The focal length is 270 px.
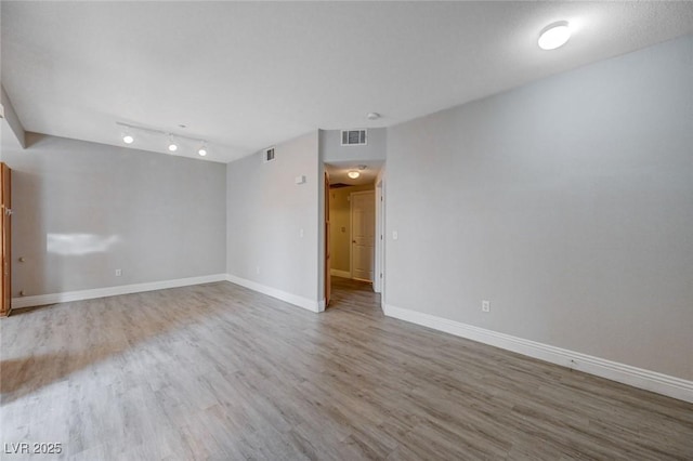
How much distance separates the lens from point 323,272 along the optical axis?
424 centimetres

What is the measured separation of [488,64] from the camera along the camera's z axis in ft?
7.88

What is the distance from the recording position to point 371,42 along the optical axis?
2.13m

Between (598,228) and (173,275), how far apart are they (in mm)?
6924

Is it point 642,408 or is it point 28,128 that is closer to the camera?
point 642,408

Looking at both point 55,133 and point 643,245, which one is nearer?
point 643,245

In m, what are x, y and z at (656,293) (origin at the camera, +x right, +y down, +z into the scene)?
(2.54, 0.52, 2.17)

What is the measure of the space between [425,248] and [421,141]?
1445 millimetres

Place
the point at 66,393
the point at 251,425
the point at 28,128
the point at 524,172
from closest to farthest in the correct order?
the point at 251,425, the point at 66,393, the point at 524,172, the point at 28,128

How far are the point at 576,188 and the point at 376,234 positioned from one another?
346cm

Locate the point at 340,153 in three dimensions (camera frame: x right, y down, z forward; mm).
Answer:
(-93, -1206, 4133)

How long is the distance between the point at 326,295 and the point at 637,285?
358cm

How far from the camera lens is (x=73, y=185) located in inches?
183

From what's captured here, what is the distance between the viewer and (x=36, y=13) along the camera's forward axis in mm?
1837

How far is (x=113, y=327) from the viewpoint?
3500 mm

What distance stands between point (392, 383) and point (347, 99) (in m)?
2.99

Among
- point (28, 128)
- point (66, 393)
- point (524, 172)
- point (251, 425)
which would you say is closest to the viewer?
point (251, 425)

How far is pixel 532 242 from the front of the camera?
2746 mm

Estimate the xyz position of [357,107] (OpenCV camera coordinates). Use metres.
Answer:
(0.14, -1.54, 3.32)

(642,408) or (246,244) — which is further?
(246,244)

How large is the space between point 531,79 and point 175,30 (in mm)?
3216

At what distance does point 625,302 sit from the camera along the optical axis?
229 centimetres

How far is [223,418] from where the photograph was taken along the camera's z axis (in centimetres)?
186
